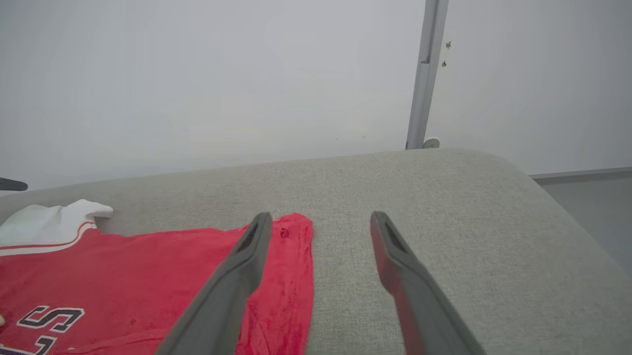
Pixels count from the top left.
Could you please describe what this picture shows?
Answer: A gripper's two dark fingers reach over a grey, textured surface with a red and white garment lying on its left side, in front of a pale wall.
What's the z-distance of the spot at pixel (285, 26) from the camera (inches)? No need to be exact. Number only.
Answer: 17
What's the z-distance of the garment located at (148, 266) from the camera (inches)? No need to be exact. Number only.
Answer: 10
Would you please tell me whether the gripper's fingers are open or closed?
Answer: Open, holding nothing
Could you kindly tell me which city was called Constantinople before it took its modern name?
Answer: Istanbul, in Turkey, was formerly called Constantinople.
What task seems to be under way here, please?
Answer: The gripper seems to be handling laundry, perhaps to fold or pick up the item on the surface.
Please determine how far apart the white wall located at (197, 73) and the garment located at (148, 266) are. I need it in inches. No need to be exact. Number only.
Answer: 15
